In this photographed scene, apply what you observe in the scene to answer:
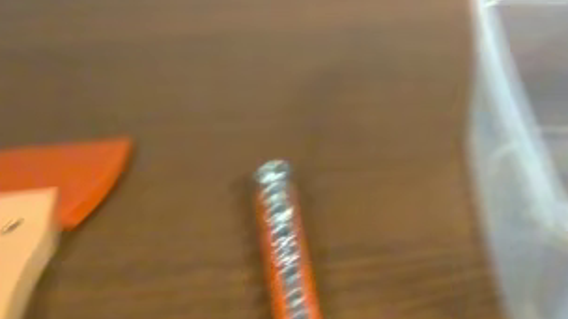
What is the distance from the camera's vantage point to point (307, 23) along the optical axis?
1.578 feet

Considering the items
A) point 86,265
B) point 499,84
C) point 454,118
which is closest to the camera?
point 499,84

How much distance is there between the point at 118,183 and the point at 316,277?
13.2 cm

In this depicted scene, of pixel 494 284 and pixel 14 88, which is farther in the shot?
pixel 14 88

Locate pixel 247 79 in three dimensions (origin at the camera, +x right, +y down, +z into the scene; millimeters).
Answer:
(-24, -54, 425)

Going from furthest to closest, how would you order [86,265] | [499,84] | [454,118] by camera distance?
[454,118], [86,265], [499,84]

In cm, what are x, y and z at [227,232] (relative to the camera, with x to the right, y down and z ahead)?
(-2.9, 3.8, 31.4)

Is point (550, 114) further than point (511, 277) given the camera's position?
Yes

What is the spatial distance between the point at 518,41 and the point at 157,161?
213mm

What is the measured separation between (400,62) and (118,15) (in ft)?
0.76

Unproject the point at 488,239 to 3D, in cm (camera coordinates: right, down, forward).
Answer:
(10.2, 4.0, 29.3)

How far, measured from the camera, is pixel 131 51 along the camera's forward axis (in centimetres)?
46.2

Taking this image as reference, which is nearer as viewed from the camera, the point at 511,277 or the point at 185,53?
the point at 511,277

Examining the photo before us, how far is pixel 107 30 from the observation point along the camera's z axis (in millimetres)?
489

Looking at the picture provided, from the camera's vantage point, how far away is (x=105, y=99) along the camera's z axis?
416mm

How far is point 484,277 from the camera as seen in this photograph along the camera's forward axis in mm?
280

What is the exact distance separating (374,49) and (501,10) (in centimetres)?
14.4

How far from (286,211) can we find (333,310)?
2.11 inches

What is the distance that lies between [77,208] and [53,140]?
0.08 m

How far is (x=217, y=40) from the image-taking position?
467 millimetres

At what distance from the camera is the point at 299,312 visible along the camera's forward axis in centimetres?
25.4

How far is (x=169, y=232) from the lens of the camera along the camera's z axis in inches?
12.48

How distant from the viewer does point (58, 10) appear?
518mm
